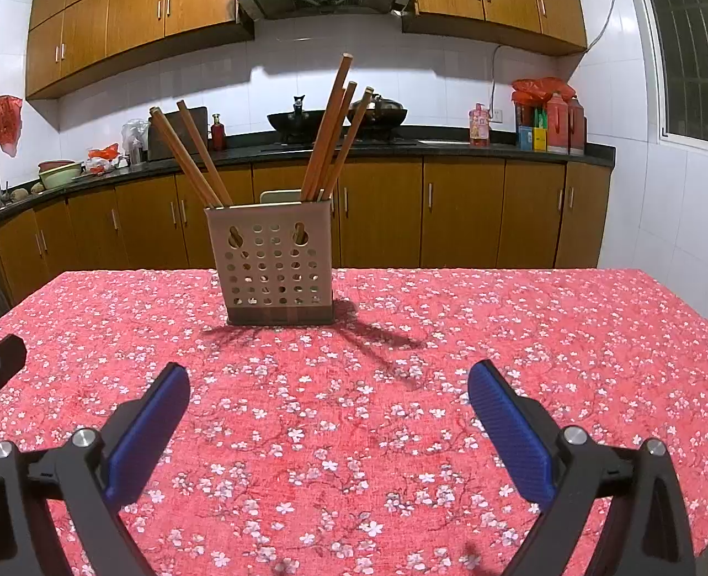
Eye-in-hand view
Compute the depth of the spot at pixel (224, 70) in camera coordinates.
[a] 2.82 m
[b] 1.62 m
b
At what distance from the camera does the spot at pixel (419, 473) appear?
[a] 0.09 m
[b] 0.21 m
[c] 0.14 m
b
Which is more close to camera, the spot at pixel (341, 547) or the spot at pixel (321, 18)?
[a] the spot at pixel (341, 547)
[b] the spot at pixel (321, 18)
a
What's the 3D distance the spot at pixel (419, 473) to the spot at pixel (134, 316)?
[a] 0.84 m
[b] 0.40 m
b
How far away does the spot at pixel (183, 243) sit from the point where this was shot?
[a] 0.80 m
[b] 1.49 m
b
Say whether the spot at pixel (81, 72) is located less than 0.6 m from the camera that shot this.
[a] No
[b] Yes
a
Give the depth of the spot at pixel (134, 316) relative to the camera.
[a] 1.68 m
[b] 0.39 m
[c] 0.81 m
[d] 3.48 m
b
